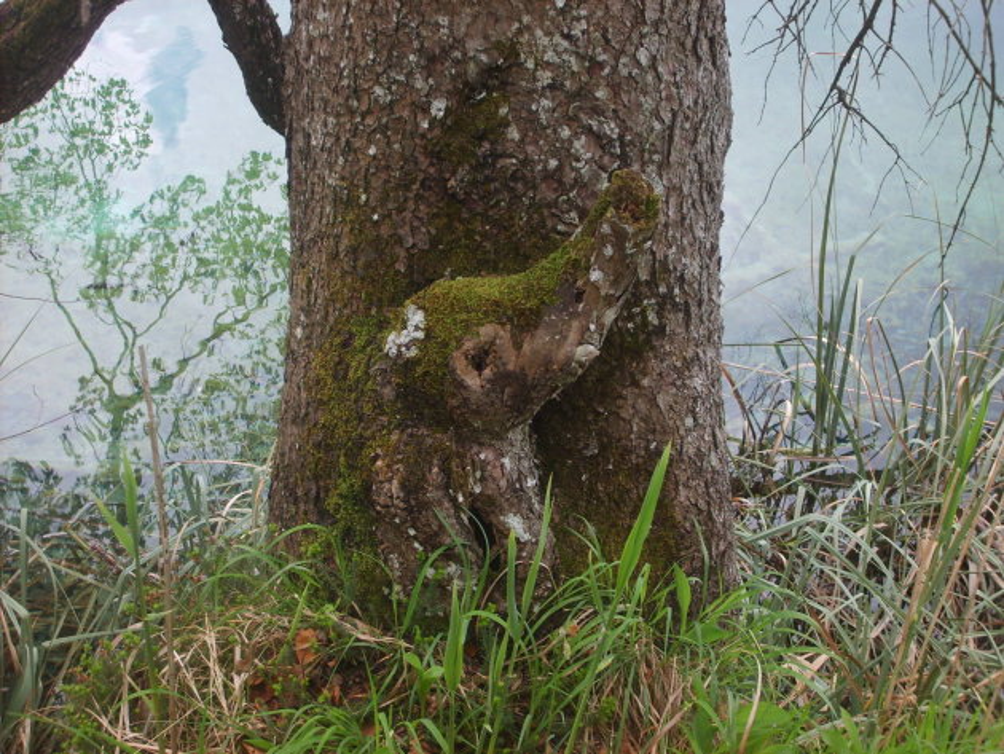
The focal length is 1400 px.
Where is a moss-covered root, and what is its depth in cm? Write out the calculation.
Pixel: (525, 321)
Endpoints: (410, 404), (655, 219)
Size in pixels = sqrt((655 - 410)^2 + (404 - 219)^2) = 307 px
True size ≈ 36.0 cm
Depth = focal length * true size / size in pixels = 1400 * 36.0 / 307 = 164.2 cm
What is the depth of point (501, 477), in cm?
169.9
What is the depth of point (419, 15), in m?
1.694
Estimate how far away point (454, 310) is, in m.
1.647
